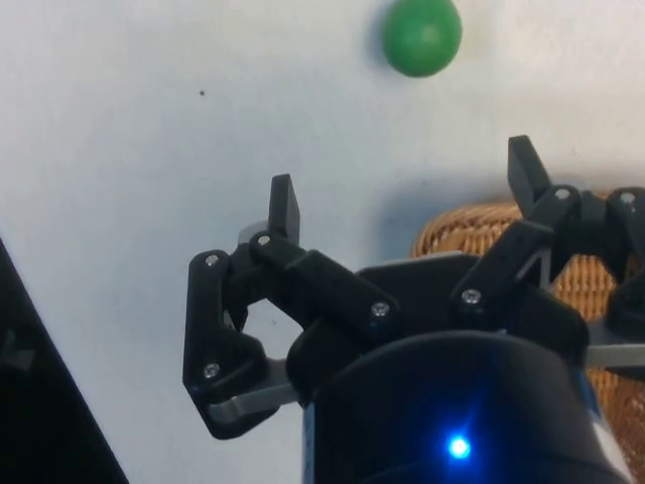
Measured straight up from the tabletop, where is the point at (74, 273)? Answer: ~0.0 centimetres
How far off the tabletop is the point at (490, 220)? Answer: ~6.6 centimetres
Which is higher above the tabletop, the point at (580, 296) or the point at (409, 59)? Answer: the point at (409, 59)
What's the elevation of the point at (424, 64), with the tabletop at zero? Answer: ~3.7 centimetres
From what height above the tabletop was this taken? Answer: ~35.5 centimetres
